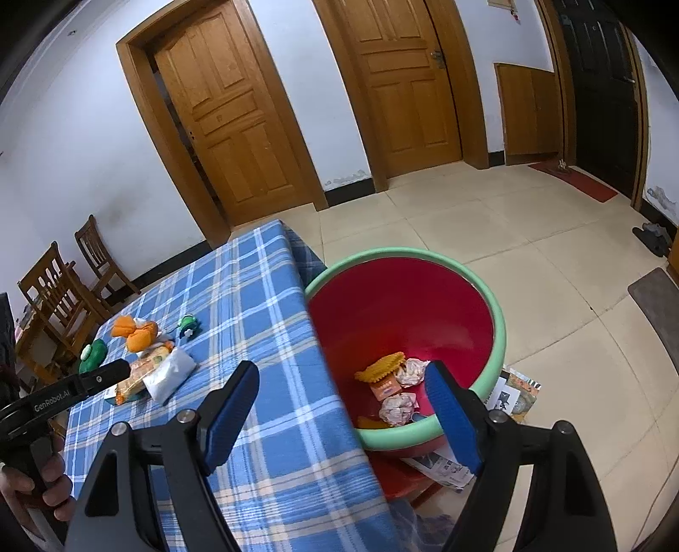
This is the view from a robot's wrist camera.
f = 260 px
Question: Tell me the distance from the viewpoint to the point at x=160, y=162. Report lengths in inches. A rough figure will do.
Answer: 53 in

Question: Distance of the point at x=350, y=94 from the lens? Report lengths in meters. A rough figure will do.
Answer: 1.28 m

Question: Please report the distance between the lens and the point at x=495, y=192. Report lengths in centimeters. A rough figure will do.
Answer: 137 cm

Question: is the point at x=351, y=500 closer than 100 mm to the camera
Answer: No

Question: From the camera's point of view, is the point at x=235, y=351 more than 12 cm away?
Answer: Yes

